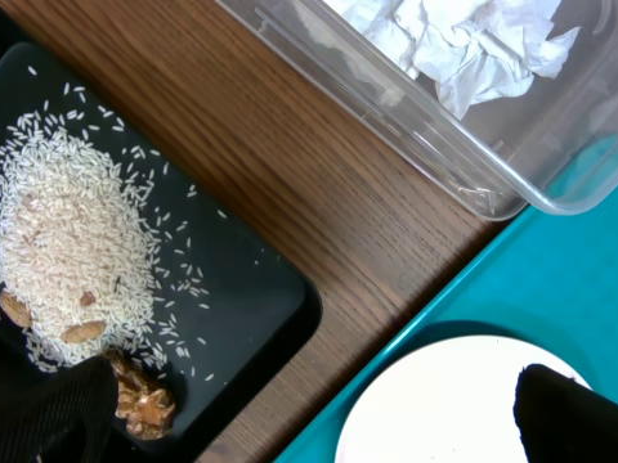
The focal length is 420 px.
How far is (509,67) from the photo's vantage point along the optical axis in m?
0.223

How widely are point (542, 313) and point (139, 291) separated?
27.7 cm

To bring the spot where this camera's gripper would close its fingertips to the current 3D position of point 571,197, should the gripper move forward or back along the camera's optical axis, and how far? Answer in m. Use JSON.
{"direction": "forward", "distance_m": 0.080}

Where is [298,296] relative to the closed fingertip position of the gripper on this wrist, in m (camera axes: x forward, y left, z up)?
(0.192, 0.009, -0.010)

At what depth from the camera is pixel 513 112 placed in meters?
0.267

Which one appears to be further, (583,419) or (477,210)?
(477,210)

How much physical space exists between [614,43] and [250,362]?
12.46 inches

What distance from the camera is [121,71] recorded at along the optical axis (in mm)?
272

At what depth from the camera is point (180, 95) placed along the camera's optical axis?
10.76 inches

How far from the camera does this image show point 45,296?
0.280 meters

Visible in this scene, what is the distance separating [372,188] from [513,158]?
0.305ft

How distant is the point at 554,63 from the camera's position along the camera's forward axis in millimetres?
224

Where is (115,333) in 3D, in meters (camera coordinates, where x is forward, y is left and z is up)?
(0.284, 0.131, -0.069)

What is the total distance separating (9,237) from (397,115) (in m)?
0.264

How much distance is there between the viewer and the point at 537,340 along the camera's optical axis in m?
0.288

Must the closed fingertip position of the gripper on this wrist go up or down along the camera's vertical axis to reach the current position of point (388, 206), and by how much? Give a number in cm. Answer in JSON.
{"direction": "up", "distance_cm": 5.1}

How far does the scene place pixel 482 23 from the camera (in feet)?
0.721

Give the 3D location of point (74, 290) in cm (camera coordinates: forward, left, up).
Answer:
(28.0, 15.6, -3.9)

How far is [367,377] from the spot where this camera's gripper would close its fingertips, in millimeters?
207

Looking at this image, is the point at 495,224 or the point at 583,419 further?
the point at 495,224

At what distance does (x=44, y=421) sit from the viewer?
0.236 feet

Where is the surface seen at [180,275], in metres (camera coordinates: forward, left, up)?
(0.282, 0.086, -0.030)

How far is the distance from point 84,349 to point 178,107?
0.574 feet

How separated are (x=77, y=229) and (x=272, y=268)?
12.9cm
